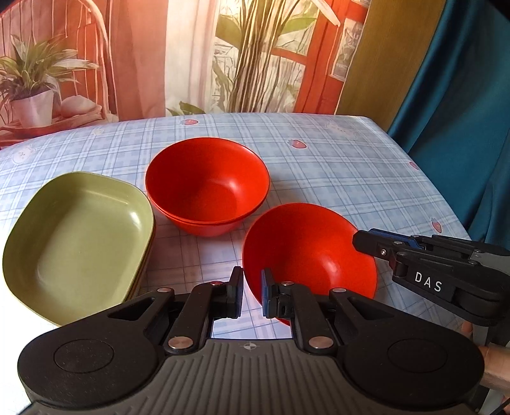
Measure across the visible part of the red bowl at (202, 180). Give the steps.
Actual size ≈ 12.2 cm
Edge pixels: (145, 179), (269, 184)
Size in the image = √((269 − 145)² + (184 − 179)²) = 124 px
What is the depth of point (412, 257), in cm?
13.3
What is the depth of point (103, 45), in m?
0.31
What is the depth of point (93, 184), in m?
0.21
